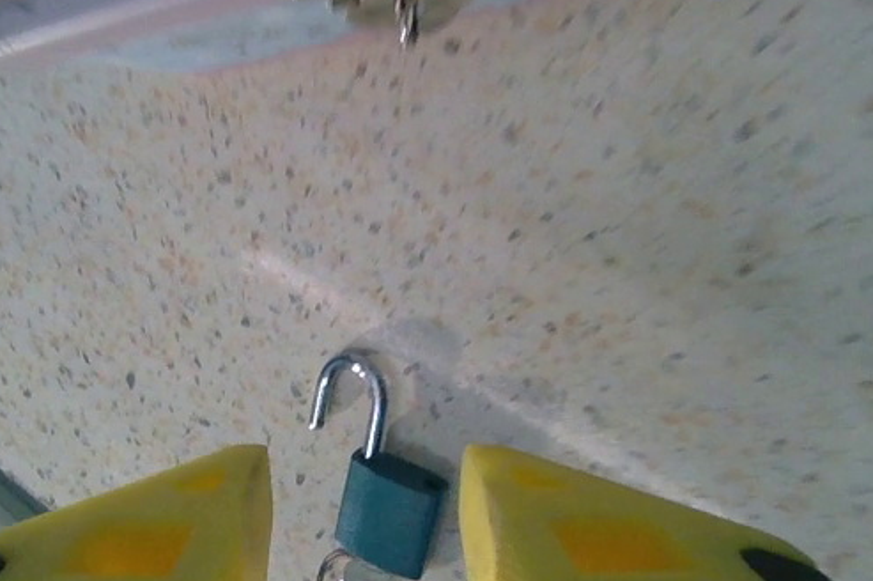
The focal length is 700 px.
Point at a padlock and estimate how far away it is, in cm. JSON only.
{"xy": [394, 498], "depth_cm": 16.6}
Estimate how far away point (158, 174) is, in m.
0.198
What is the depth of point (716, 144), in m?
0.137
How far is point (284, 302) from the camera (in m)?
0.185
